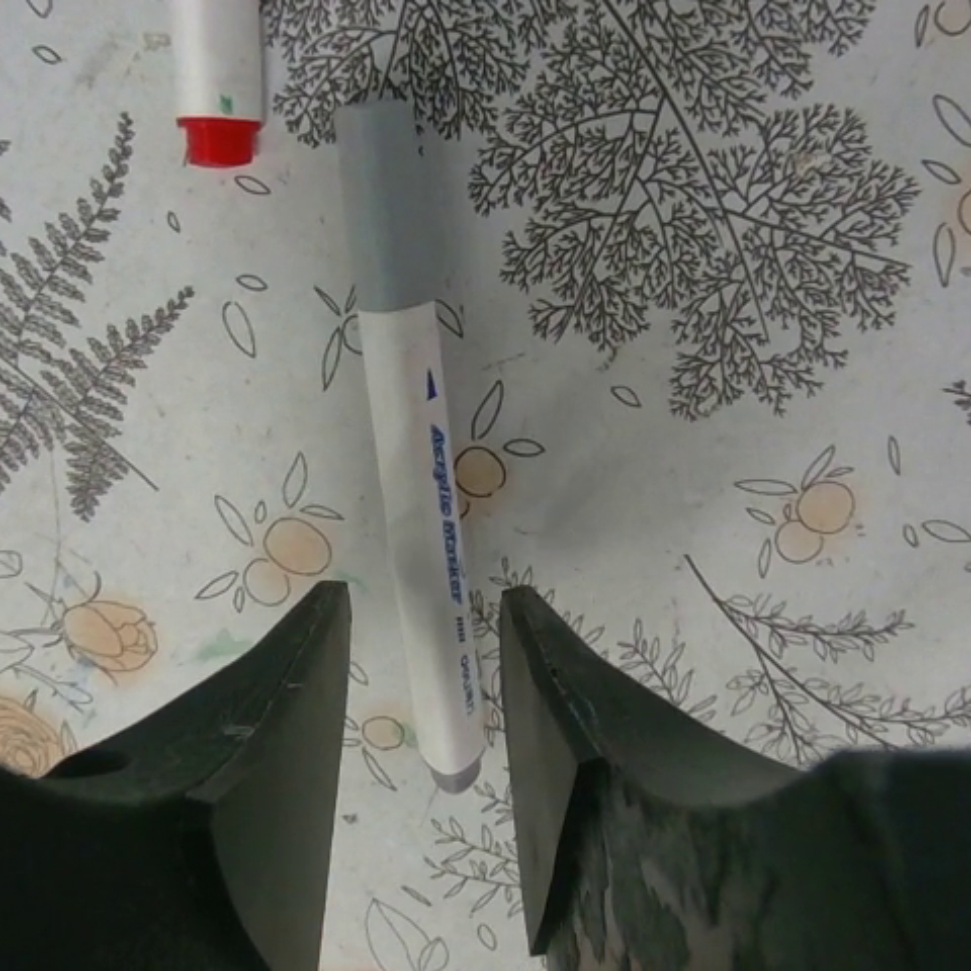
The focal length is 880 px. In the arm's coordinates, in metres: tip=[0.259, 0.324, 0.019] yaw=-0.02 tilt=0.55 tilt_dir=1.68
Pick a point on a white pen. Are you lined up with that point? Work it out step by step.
White pen: at (421, 466)
Going straight down, the gripper lands at: (428, 587)
Error right in the image ≈ 0.000 m
Error up in the image ≈ 0.023 m
Image right, in the arm's axes = (cos(yaw), sin(yaw)) = (cos(-0.02), sin(-0.02)) = (1.000, -0.020)
Image up, in the arm's axes = (-sin(yaw), cos(yaw)) = (0.020, 1.000)
Move = error right × image right + error up × image up = 0.000 × (1.000, -0.020) + 0.023 × (0.020, 1.000) = (0.000, 0.023) m
Goal = tip + move = (0.259, 0.324) + (0.000, 0.023) = (0.259, 0.347) m
Length of the move = √(0.000² + 0.023²) = 0.023 m
Lined up (within 0.02 m)? 0.023 ≥ 0.02, so no
